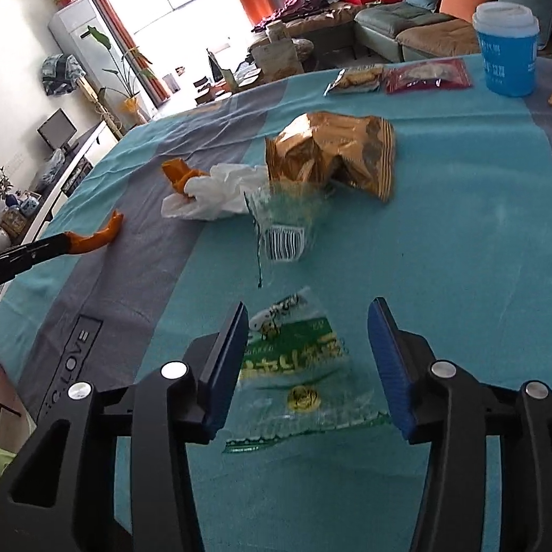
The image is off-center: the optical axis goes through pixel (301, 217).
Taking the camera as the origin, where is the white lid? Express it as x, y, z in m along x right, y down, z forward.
[0.158, -0.168, 0.181]

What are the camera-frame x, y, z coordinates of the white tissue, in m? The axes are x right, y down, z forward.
[-0.060, -0.025, 0.218]

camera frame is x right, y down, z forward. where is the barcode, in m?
[-0.012, 0.002, 0.173]

